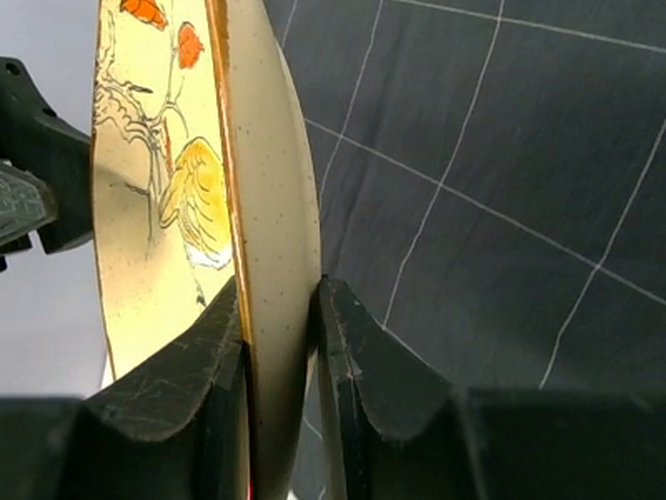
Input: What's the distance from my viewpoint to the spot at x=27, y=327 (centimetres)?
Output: 70.2 cm.
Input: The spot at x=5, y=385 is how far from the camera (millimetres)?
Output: I'd estimate 716 mm.
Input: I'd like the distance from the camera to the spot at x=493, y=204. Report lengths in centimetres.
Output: I'd say 32.2 cm.
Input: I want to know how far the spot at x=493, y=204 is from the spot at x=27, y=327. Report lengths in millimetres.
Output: The distance is about 570 mm.
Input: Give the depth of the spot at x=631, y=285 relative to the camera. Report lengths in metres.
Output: It's about 0.267 m away.
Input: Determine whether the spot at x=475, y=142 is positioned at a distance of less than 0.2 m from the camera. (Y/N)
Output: N
